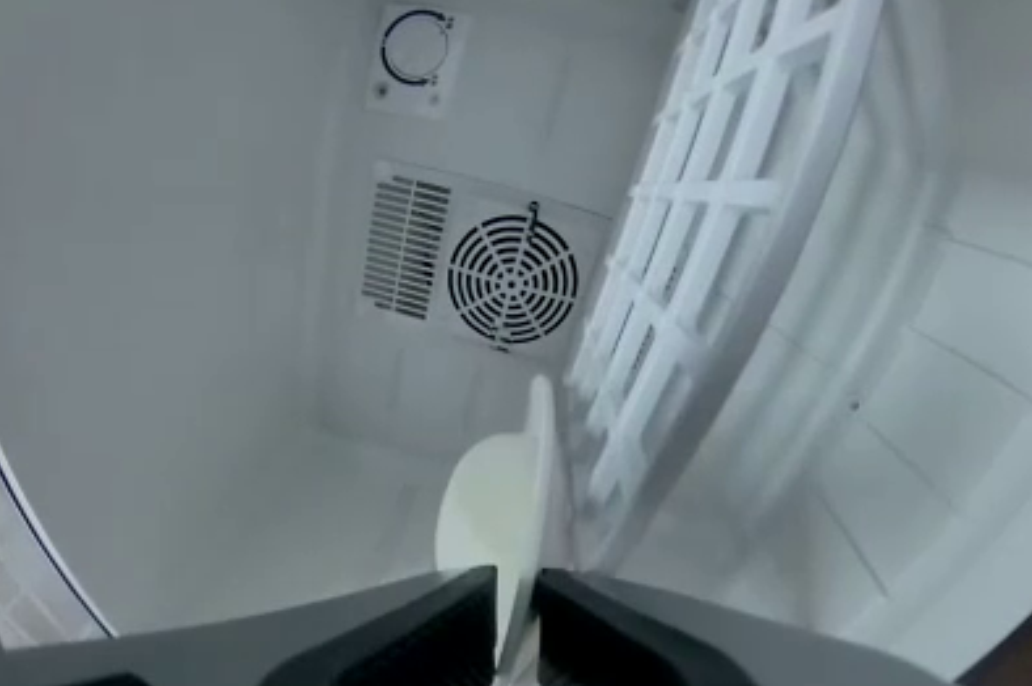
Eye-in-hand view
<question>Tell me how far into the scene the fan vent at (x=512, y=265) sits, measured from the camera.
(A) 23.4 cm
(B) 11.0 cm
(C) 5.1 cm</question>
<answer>A</answer>
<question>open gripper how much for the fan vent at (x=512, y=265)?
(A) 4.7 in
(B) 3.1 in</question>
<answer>B</answer>
